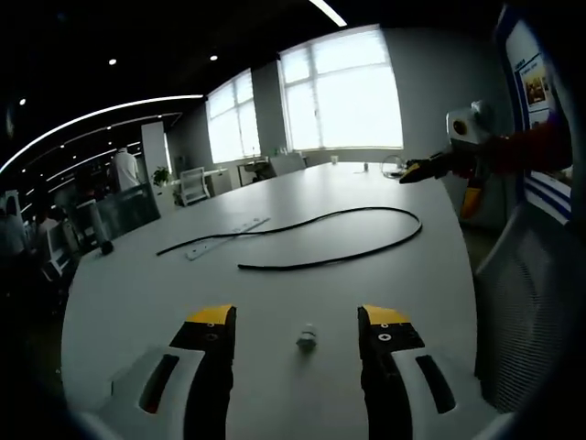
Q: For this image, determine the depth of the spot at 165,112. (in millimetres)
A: The camera is separated from the spot at 165,112 by 4322 mm.
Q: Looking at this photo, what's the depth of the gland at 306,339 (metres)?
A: In this image, the depth of the gland at 306,339 is roughly 0.19 m.
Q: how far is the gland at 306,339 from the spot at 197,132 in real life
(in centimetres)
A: The straight-line distance between the spot at 197,132 and the gland at 306,339 is 635 cm.
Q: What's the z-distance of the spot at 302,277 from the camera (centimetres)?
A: Along the camera's viewing axis, the spot at 302,277 is 34 cm out.
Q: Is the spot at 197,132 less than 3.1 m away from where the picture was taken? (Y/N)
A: N
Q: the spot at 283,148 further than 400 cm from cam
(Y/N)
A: N
